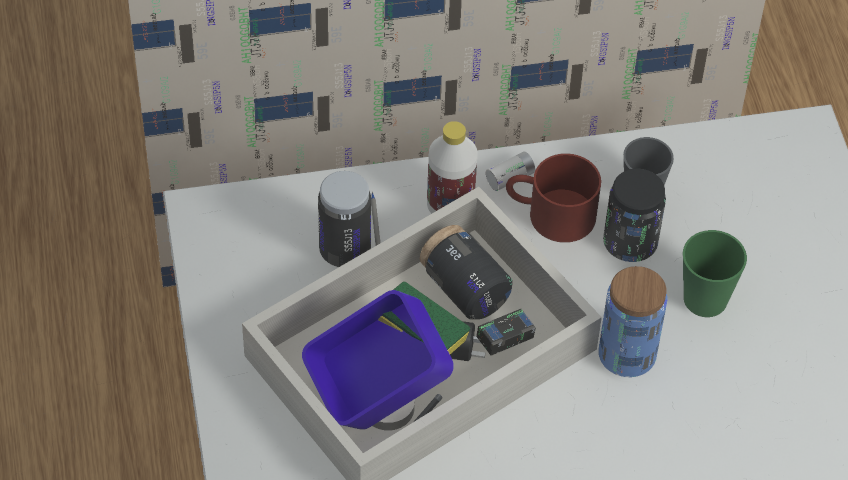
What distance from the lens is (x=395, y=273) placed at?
9.922 feet

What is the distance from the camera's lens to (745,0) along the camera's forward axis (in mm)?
3510

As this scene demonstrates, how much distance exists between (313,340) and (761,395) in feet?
1.922

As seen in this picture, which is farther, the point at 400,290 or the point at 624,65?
the point at 624,65

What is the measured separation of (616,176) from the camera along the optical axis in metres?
3.143

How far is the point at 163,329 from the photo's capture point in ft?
12.416

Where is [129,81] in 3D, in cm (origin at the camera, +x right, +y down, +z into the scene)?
(-53.3, -28.7, 410.3)

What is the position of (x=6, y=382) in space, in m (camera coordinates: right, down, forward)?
(-0.684, 0.233, 3.716)

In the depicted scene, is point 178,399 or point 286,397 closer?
point 286,397

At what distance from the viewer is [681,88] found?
365.7 cm

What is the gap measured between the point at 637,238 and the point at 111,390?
3.577 ft

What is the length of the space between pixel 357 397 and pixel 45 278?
1116mm

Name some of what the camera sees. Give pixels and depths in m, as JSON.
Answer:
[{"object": "pen", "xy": [375, 220], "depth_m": 3.079}, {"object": "jar", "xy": [634, 215], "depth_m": 2.973}]

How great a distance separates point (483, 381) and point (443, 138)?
1.131 ft

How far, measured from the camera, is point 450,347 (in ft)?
9.434

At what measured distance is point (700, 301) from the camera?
2972 mm

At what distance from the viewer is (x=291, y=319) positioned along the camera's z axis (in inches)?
115.59
